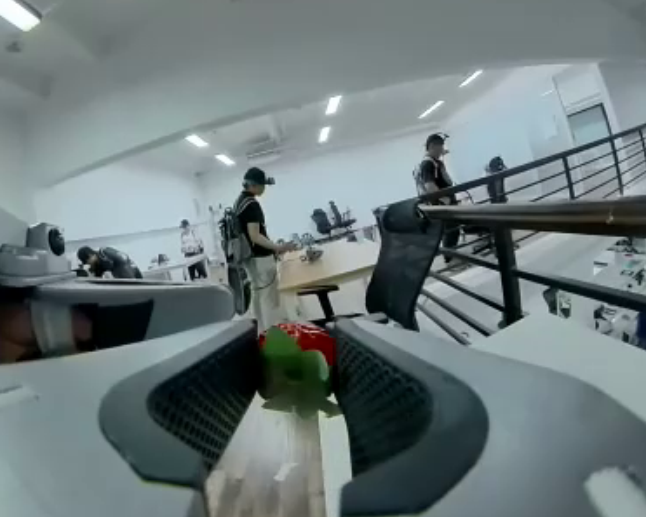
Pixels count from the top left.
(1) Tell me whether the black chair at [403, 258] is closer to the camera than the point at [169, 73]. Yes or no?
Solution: Yes.
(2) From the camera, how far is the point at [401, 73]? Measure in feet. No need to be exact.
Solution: ~7 ft.
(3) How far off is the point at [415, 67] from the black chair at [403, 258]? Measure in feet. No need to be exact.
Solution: ~6 ft.
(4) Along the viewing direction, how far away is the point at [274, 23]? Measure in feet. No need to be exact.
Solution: ~6 ft.
